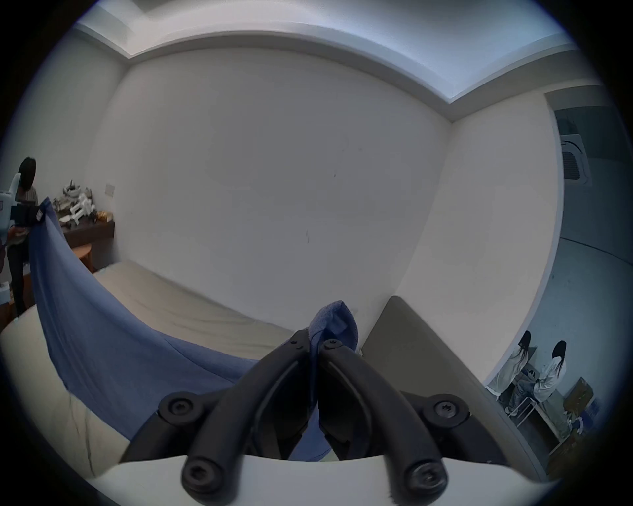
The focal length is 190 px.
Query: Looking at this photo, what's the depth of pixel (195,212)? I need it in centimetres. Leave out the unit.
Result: 96.8
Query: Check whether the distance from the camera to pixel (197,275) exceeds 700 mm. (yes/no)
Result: yes
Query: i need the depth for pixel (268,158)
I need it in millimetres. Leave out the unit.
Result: 907
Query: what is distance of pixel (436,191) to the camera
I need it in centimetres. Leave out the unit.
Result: 94.2
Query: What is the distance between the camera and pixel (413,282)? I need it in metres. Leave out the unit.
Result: 1.017
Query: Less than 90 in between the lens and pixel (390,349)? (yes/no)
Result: yes
